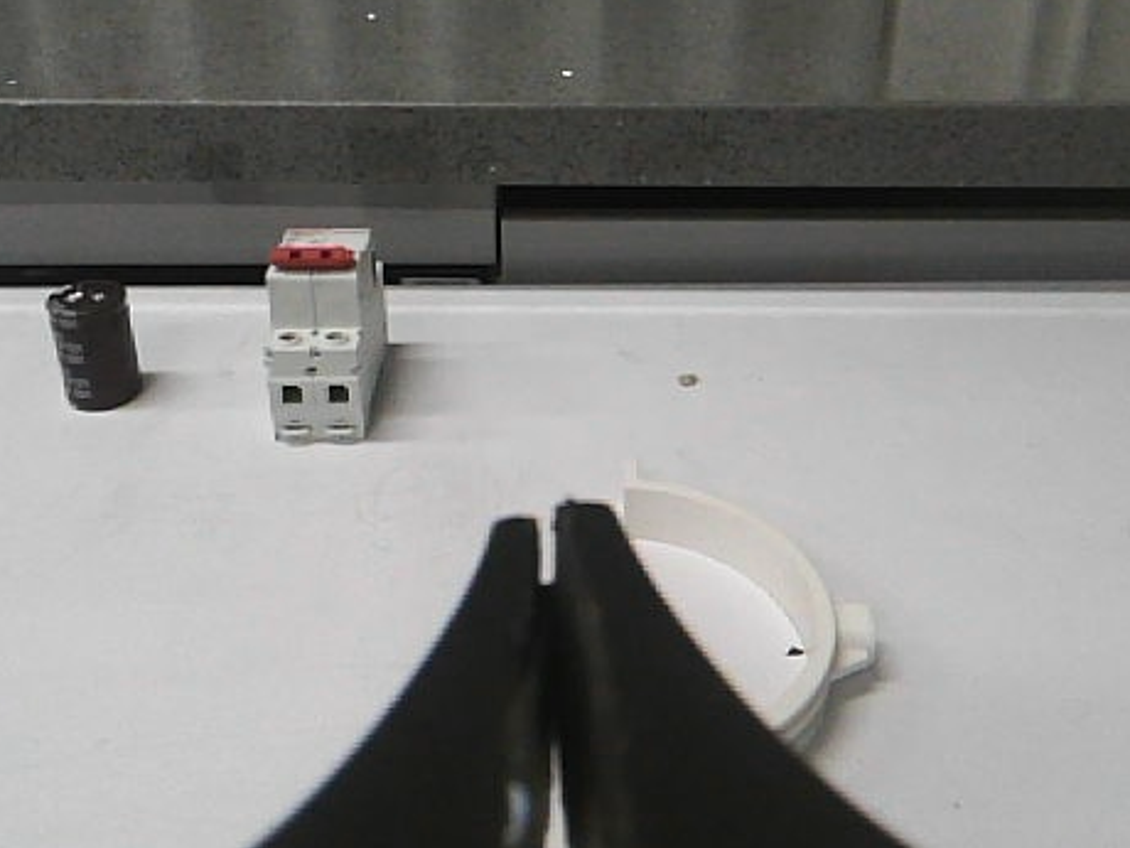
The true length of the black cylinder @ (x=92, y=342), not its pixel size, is 53 mm.
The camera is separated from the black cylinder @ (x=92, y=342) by 481 mm.
